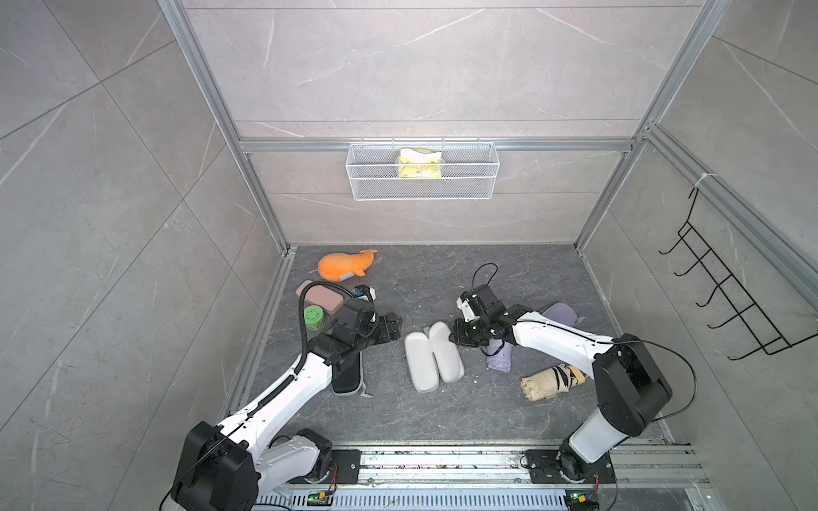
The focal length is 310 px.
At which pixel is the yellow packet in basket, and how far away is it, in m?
(414, 162), 0.888 m
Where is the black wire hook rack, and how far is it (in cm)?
(723, 282), 69.0 cm
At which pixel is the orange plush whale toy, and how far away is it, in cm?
(334, 267), 109.1 cm
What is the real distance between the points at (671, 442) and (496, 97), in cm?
103.9
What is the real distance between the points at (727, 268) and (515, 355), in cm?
53.0
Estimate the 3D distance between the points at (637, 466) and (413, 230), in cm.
96.2
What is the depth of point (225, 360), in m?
0.901
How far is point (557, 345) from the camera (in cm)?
55.4
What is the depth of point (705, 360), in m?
0.746
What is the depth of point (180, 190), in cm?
73.4
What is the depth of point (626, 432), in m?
0.474
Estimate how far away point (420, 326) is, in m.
1.000
